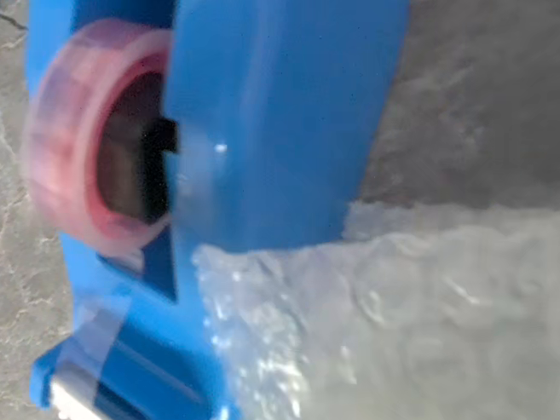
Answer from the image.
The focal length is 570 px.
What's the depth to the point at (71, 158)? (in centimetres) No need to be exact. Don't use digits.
nine centimetres
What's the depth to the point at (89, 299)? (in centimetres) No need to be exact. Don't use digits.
thirteen centimetres
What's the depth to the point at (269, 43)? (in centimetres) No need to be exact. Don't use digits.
nine centimetres
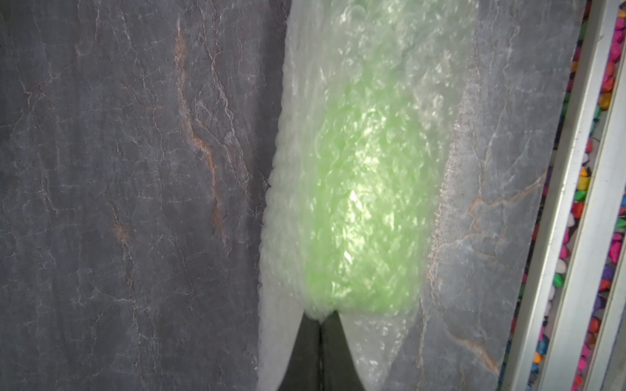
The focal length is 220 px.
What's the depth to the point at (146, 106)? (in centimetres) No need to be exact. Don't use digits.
nineteen centimetres
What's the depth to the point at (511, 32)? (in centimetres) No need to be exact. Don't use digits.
fifteen centimetres
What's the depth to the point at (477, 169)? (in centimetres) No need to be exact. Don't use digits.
sixteen centimetres
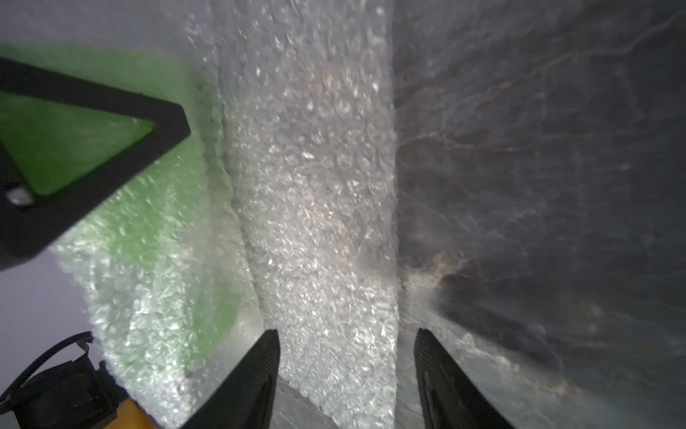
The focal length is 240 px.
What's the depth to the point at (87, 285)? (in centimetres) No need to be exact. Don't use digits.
twelve centimetres
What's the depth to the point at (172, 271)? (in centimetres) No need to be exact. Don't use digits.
fourteen centimetres
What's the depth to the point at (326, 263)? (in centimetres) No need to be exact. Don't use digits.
fourteen centimetres
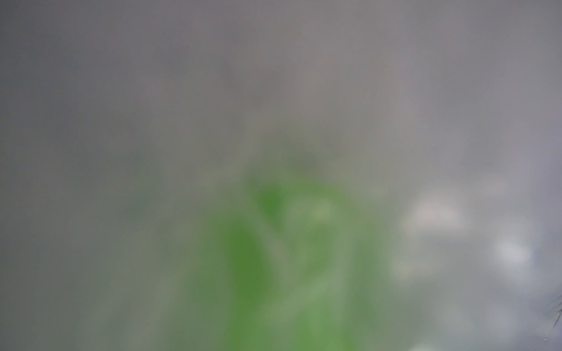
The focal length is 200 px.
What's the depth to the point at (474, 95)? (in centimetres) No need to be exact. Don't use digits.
fifteen centimetres
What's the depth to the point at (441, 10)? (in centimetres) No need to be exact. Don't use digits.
twelve centimetres
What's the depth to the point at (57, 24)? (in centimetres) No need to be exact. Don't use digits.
seven centimetres
